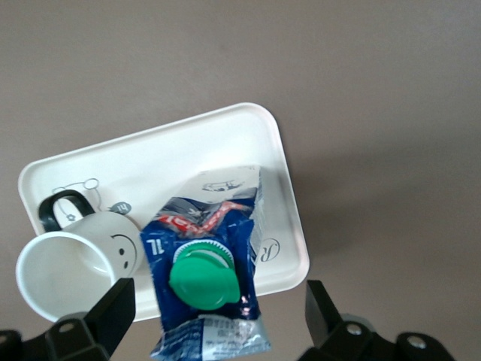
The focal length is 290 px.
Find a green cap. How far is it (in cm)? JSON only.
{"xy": [203, 280], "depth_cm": 13.3}
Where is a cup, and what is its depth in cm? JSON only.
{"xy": [71, 265], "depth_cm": 33.0}
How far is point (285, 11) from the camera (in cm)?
29.9
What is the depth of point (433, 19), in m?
0.292
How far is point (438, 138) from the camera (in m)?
0.313
